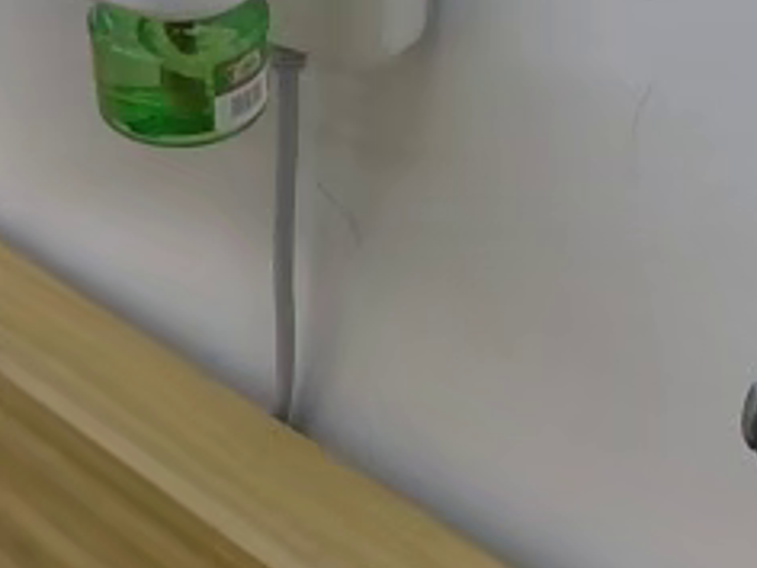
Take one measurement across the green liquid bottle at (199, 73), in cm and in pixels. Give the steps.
Real size ≈ 4.2 cm
Edge pixels: (97, 80), (267, 69)
Apparent size = sqrt((267 - 97)^2 + (80 - 69)^2) = 170 px
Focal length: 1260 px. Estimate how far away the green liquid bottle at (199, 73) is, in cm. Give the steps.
Depth = focal length * real size / apparent size = 1260 * 4.2 / 170 = 31.1 cm
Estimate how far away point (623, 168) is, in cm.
35.2
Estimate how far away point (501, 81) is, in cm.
36.1
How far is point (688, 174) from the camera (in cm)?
34.0
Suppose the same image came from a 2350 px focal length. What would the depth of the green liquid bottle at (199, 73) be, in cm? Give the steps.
Depth = focal length * real size / apparent size = 2350 * 4.2 / 170 = 58.1 cm
